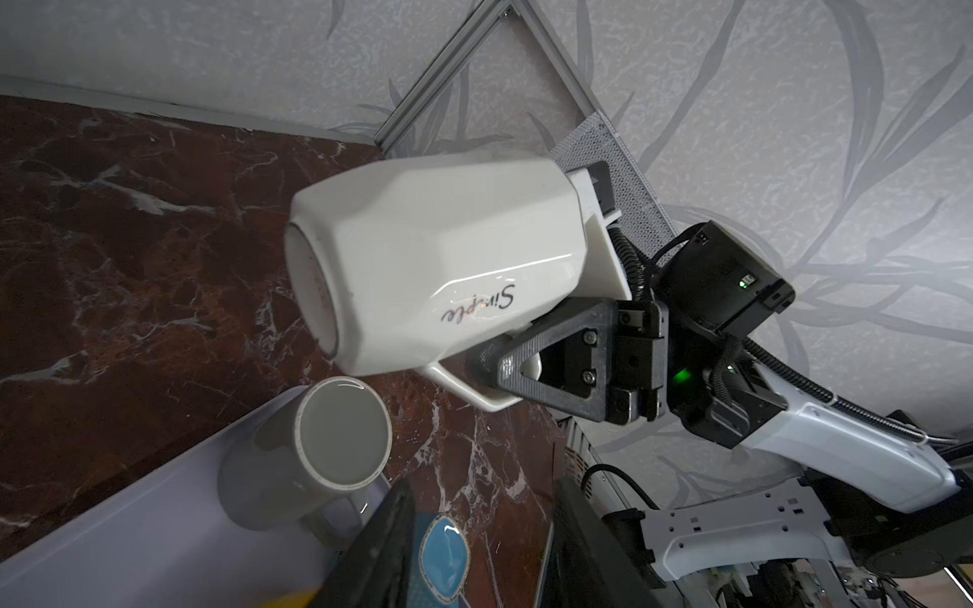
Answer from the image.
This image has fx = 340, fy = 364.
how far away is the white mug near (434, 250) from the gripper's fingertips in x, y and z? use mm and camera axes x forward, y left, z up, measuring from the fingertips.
(17, 16, 67)
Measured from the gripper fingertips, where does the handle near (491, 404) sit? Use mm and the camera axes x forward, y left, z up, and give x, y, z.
(74, -4, 4)
